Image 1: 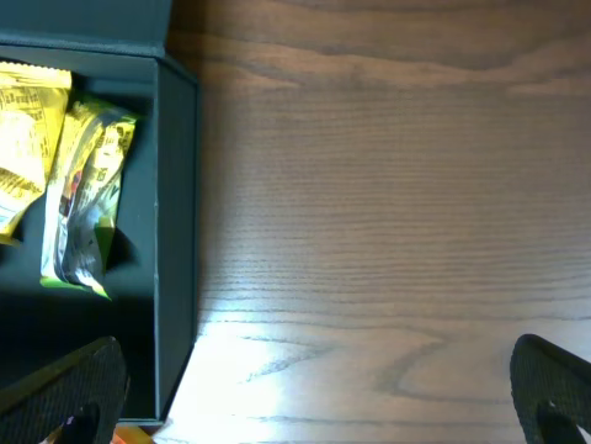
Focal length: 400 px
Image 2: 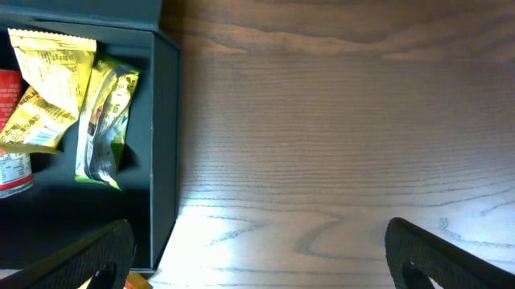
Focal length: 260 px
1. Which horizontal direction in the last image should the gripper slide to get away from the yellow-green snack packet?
Right.
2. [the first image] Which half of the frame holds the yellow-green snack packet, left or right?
Left.
